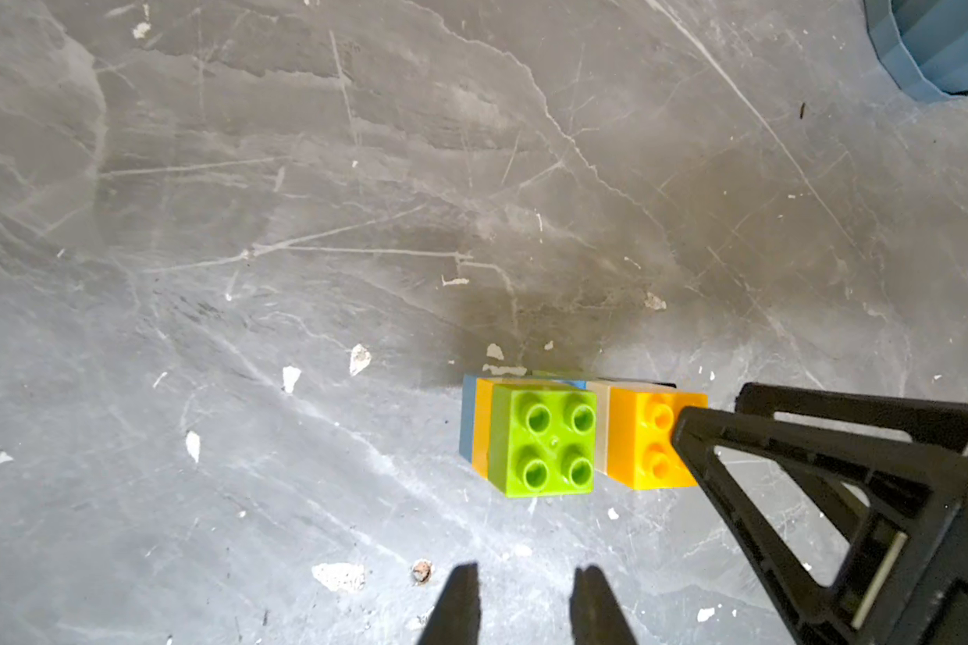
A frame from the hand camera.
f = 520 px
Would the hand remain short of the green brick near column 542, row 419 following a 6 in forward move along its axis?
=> no
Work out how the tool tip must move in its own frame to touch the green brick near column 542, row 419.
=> right 0.3 in, then down 1.4 in, then forward 3.6 in
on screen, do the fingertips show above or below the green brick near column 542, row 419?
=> below
